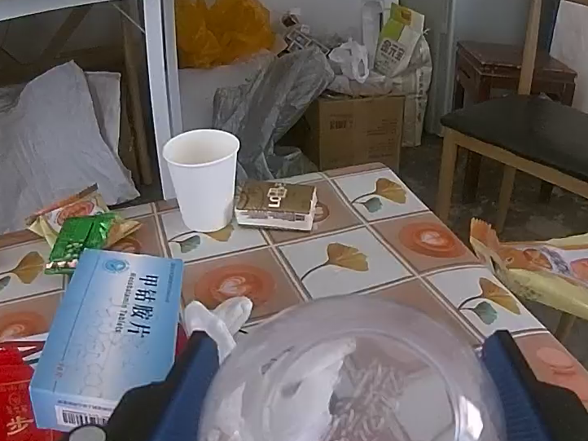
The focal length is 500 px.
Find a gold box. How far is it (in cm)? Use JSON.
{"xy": [276, 205], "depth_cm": 47.2}
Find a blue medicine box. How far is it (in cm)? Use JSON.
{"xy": [116, 332], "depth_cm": 23.7}
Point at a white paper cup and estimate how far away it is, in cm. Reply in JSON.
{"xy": [201, 177], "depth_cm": 43.6}
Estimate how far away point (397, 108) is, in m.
1.535
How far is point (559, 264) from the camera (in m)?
0.191
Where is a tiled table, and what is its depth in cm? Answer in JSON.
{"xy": [343, 249], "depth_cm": 45.8}
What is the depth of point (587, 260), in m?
0.200
